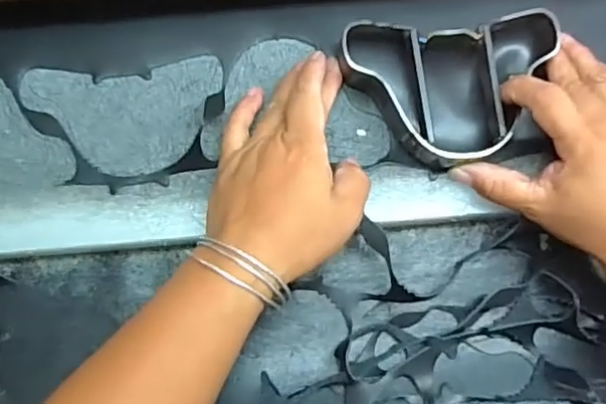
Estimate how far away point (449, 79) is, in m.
0.379
